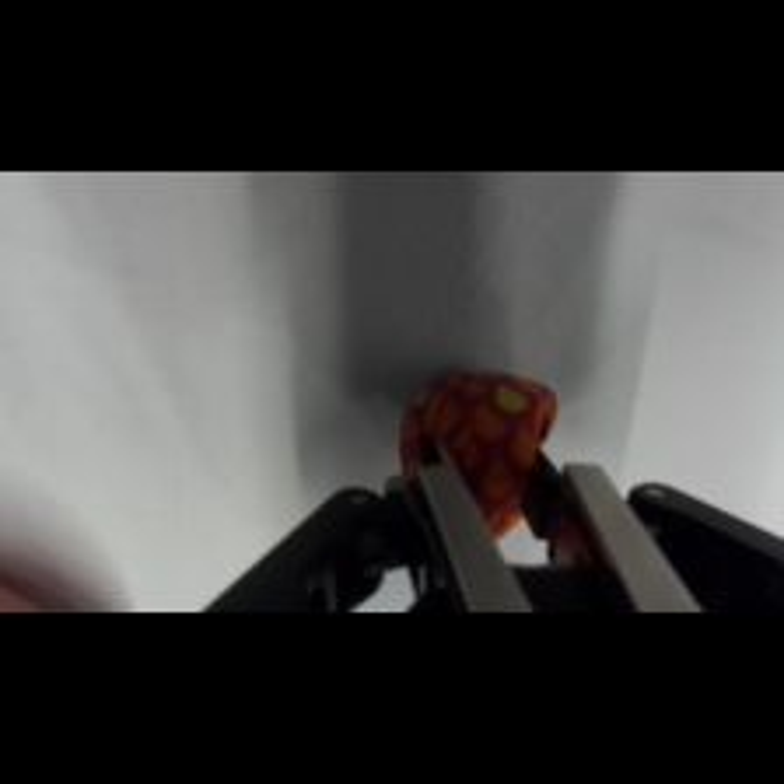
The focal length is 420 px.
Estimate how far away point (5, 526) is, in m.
0.173
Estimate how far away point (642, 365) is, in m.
0.169
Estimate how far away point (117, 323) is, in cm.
15.3
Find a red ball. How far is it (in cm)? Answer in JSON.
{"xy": [481, 442], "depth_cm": 12.6}
